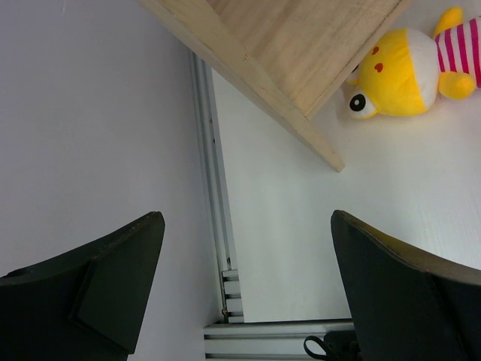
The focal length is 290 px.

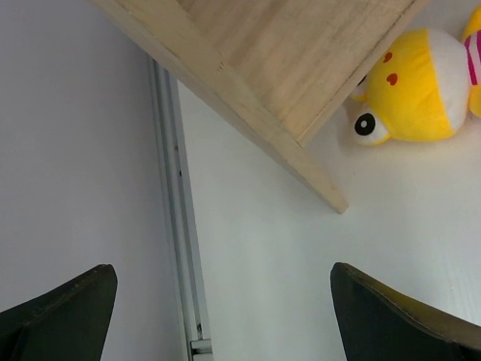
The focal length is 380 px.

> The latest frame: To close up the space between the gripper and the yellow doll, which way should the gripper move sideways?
right
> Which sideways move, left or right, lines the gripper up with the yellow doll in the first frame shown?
right
